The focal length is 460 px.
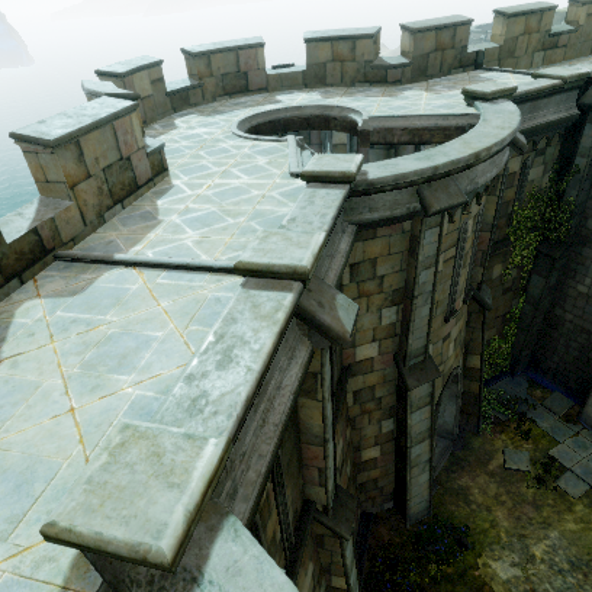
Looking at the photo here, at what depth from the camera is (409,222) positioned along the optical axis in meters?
9.44

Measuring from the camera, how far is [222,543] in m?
2.81

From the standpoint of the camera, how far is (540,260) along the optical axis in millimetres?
16396

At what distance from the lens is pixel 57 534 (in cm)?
270

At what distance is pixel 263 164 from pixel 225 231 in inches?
123

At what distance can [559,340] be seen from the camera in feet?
56.4

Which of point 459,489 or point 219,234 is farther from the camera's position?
point 459,489

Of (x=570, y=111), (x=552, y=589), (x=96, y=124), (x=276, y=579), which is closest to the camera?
(x=276, y=579)

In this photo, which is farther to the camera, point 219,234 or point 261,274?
point 219,234

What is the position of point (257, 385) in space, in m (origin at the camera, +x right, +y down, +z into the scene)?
(-0.35, 0.82, 4.13)

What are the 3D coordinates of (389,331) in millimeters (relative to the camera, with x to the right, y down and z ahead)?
(2142, 865, 10711)

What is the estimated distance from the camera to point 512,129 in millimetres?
10023

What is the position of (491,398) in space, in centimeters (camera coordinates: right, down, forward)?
(737, 394, 1739)

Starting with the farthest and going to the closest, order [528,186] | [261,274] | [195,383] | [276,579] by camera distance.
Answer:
[528,186]
[261,274]
[195,383]
[276,579]

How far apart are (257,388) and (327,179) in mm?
4830

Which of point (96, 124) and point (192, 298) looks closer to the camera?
point (192, 298)

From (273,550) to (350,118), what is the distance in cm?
1102

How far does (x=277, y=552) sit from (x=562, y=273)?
14612mm

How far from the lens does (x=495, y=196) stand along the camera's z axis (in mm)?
12118

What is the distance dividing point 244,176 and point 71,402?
6138mm

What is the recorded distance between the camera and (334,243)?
25.8 feet

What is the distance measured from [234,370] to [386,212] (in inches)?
218

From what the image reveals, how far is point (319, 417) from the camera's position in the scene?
22.0 ft
